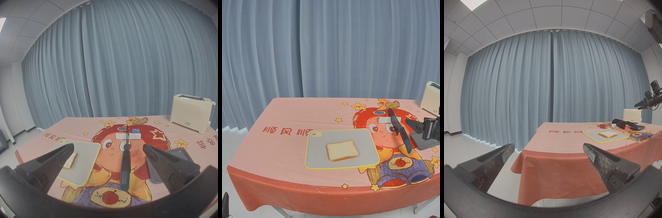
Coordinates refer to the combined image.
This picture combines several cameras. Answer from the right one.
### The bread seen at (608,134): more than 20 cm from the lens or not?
yes

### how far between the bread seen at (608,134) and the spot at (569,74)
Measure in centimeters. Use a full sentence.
Going straight from the bread seen at (608,134) to the spot at (569,74) covers 124 cm.

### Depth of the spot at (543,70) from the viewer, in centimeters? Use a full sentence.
The estimated depth of the spot at (543,70) from the camera is 128 cm.

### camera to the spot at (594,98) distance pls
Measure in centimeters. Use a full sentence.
The image puts the spot at (594,98) at a depth of 128 cm.

